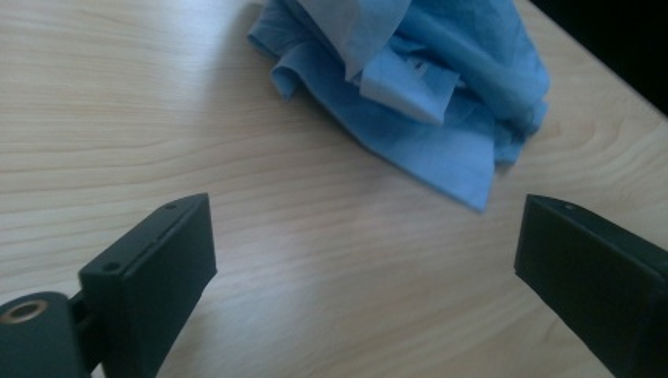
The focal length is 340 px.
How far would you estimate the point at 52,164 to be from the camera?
128 mm

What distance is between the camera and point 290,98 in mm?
192

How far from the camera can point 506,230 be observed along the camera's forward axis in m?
0.18

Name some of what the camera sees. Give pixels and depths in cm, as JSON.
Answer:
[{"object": "cloth", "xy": [441, 87], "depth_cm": 19.4}]

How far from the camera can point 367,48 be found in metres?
0.14

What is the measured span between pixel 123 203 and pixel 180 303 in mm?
72

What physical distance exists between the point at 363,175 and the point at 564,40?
406 mm

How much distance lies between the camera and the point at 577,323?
0.07 meters

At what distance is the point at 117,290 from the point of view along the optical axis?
0.06m

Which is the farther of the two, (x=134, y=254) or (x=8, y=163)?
(x=8, y=163)

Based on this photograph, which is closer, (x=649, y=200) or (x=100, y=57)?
(x=100, y=57)

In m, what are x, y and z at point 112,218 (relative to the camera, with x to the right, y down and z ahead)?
(-0.080, 0.010, 0.123)

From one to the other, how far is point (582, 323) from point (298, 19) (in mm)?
198

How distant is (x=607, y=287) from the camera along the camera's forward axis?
0.221 feet

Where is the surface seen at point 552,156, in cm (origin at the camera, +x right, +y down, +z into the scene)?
(15.8, -2.4, 24.7)

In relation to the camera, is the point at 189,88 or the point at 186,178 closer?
the point at 186,178

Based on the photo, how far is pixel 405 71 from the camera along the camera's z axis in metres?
0.16

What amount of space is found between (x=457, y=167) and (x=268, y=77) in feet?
0.40
